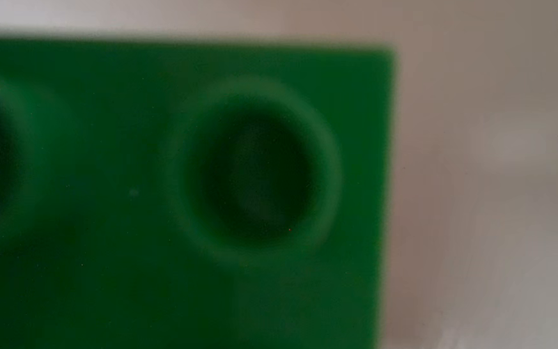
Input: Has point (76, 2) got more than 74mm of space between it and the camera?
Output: yes
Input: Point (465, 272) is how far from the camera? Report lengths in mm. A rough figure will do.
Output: 116mm
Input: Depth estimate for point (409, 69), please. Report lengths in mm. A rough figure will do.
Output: 114mm
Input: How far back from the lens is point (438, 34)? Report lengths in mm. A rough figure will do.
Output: 112mm
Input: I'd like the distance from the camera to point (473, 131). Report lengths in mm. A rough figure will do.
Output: 113mm
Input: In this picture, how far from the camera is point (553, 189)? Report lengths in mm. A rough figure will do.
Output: 111mm
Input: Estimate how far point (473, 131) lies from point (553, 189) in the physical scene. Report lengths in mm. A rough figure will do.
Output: 26mm
